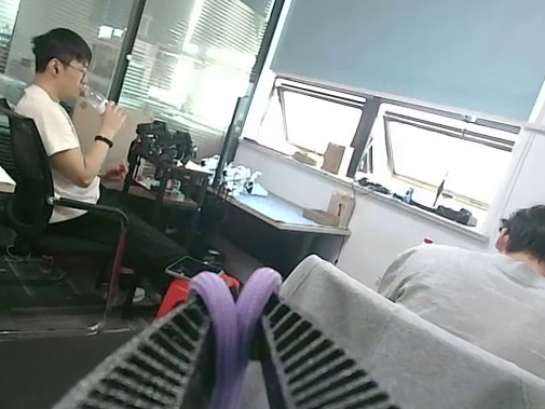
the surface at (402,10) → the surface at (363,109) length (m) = 0.6
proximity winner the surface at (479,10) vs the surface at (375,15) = surface at (479,10)
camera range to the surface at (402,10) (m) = 2.7
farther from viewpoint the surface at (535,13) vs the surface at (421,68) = surface at (421,68)
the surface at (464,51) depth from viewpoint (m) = 2.4
